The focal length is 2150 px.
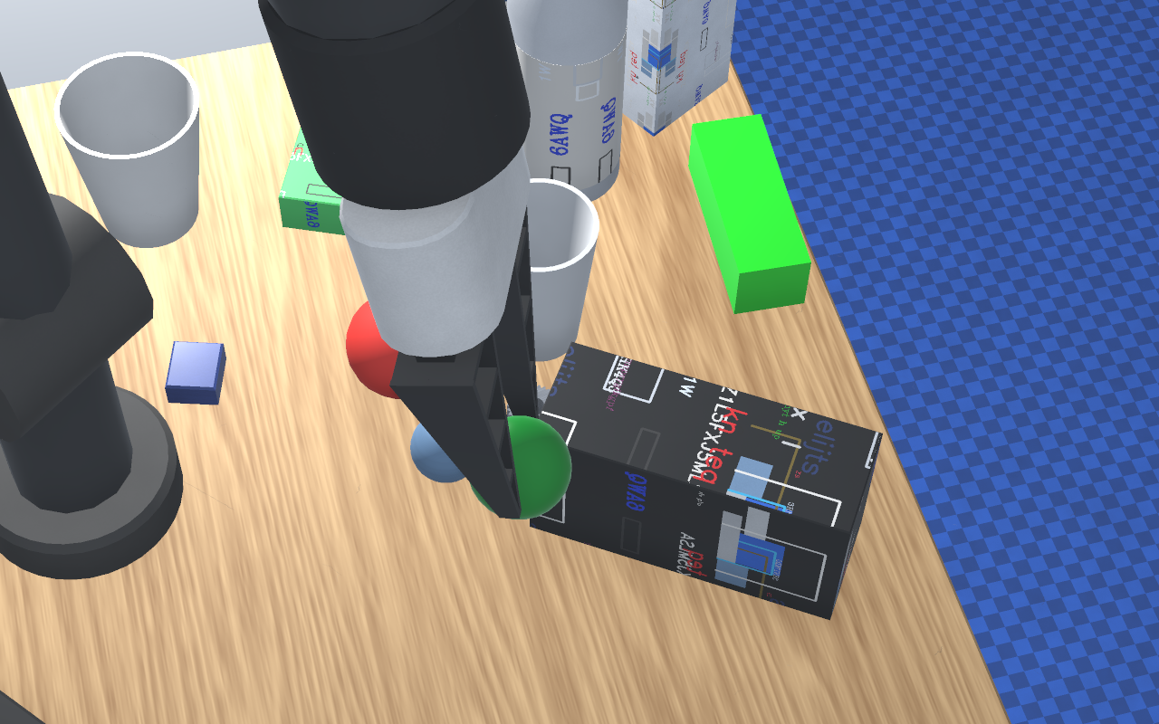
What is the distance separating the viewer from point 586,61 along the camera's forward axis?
121.9 cm

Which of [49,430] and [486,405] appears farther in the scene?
[49,430]

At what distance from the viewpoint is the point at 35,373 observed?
1020 millimetres

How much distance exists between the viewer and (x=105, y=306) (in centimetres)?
104.0

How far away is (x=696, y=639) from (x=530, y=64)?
0.340m

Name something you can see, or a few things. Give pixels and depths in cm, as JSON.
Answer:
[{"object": "cup", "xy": [135, 122], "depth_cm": 129.4}, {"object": "block", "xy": [748, 214], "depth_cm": 127.0}]

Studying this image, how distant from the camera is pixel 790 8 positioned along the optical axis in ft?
8.980

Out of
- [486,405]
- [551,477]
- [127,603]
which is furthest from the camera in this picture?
[127,603]

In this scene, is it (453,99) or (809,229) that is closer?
(453,99)

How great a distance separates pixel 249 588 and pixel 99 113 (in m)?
0.311

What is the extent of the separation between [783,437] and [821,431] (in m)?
0.020

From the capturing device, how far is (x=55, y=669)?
1.134 metres

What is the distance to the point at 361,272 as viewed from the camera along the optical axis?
2.239 ft

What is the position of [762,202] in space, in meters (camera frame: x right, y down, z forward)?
(0.109, -0.095, 1.276)

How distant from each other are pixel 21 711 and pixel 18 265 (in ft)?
0.830

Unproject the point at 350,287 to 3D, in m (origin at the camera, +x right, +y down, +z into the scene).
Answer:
(-0.136, -0.045, 1.283)

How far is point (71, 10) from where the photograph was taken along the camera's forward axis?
1.815 metres

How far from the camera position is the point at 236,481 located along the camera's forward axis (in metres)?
1.203
